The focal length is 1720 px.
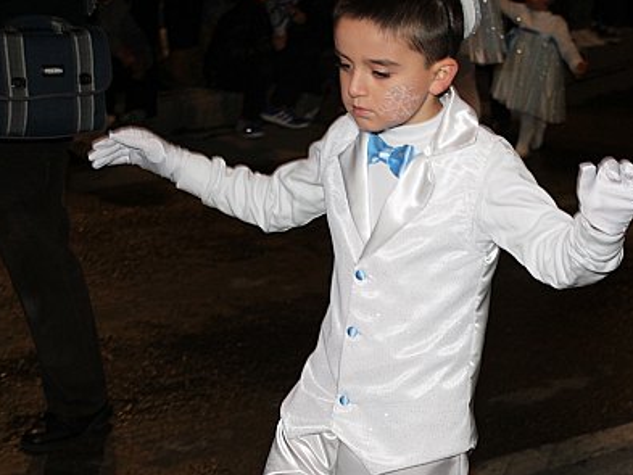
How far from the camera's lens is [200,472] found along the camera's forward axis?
5.31 metres

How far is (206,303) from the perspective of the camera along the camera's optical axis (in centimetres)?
707

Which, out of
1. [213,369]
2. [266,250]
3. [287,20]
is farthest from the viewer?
[287,20]

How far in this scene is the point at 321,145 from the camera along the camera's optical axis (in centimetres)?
390

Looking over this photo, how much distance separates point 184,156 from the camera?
13.2 ft

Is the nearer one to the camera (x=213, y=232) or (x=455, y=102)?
(x=455, y=102)

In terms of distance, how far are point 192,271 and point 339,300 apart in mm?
3769

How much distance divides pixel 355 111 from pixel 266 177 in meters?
0.51

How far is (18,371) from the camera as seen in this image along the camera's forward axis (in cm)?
614

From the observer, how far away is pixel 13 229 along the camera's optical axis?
5087mm

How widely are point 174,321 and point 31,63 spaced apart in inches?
82.0

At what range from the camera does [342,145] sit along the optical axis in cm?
384

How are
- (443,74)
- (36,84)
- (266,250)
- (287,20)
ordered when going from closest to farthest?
(443,74) < (36,84) < (266,250) < (287,20)

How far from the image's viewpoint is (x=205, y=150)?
10338 millimetres

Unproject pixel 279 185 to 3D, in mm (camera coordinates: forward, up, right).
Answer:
(3994, 120, -86)

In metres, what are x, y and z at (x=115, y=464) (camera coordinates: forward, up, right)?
(5.34, -0.70, -0.62)

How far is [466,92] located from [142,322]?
1935mm

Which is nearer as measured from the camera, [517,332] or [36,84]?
[36,84]

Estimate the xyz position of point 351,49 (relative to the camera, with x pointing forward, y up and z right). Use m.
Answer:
(3.60, 0.40, 0.07)

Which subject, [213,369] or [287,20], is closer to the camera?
[213,369]

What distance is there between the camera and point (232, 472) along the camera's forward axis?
5318 mm

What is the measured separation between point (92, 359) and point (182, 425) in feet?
1.68

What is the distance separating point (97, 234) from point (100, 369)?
9.00 feet
